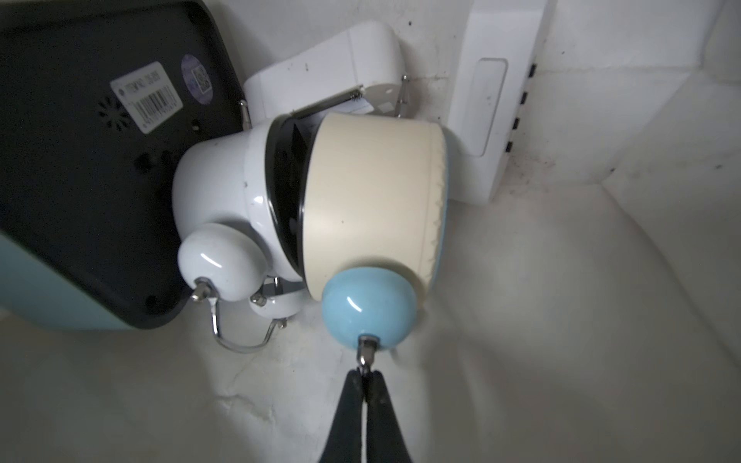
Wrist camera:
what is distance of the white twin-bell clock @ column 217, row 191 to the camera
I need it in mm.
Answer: 109 millimetres
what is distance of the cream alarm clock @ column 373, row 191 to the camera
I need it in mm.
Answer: 95 millimetres
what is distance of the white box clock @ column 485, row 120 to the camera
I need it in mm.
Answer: 124 millimetres
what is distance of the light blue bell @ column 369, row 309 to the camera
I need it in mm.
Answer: 87 millimetres
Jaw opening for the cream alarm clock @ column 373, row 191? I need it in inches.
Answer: 2.1 inches
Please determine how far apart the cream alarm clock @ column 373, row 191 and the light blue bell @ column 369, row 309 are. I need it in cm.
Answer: 3.9 centimetres
